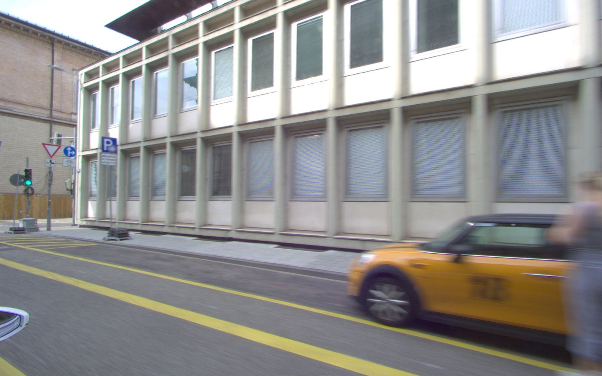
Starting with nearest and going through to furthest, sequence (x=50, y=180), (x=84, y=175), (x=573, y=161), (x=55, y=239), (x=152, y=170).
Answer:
(x=573, y=161), (x=55, y=239), (x=152, y=170), (x=84, y=175), (x=50, y=180)

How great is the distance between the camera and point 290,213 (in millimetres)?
10336

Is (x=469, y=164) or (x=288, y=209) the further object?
(x=288, y=209)

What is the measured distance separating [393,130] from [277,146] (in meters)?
3.77

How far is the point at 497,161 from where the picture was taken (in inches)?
288

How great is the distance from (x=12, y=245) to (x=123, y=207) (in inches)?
213

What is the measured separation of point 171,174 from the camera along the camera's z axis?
13.4m

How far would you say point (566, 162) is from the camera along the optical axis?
6656 millimetres

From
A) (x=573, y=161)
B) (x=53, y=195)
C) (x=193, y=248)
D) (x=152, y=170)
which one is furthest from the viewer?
(x=53, y=195)

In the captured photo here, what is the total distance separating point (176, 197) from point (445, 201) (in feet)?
35.2

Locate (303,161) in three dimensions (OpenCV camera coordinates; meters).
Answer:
(0.08, -1.04, 10.19)

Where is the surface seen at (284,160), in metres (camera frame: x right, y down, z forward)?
(-0.56, -1.09, 10.40)

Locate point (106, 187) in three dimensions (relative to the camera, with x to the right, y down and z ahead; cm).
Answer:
(-1049, -31, 1653)

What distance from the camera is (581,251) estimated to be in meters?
2.66

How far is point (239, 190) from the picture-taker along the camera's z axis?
11322 mm

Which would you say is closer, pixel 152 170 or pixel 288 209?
pixel 288 209

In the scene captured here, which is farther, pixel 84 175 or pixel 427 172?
pixel 84 175

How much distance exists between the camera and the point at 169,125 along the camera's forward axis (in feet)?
43.8

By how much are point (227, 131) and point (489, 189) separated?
28.3ft

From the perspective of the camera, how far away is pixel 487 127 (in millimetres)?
7360

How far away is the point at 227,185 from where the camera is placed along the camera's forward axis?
15978 mm

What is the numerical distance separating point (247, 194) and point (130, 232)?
641 cm

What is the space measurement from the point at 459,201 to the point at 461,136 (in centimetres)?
157
